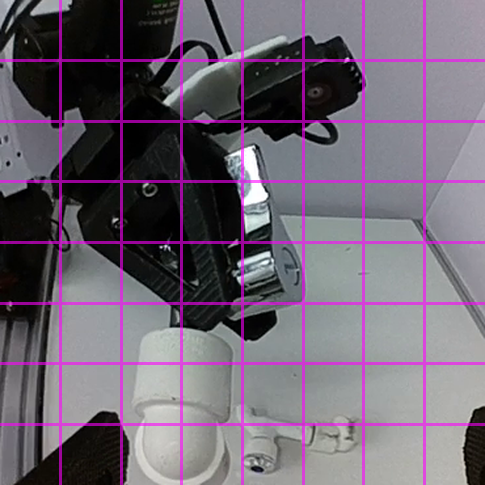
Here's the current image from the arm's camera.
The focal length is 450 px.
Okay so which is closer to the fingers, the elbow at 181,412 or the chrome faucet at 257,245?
elbow
